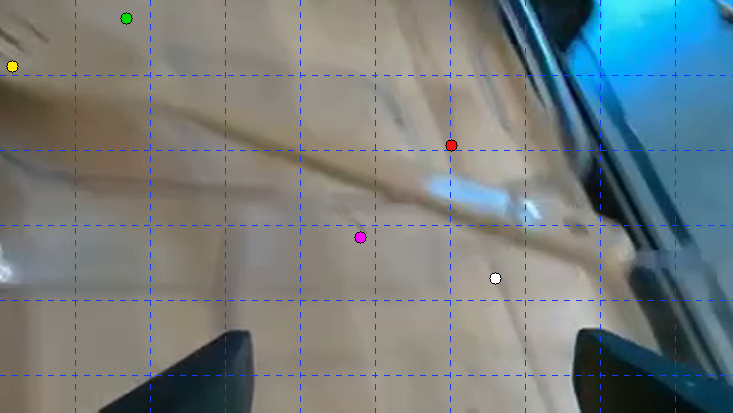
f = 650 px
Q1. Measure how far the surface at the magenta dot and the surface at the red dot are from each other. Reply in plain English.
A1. 4 in or so.

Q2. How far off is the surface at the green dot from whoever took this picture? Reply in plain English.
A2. Around 14 in.

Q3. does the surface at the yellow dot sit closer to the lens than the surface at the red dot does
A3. Yes

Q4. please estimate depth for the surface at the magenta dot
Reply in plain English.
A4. Roughly 13 in from the viewpoint.

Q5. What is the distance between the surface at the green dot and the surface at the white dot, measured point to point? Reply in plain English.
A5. Approximately 10 in.

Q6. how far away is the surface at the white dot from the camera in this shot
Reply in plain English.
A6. I'd say 14 in.

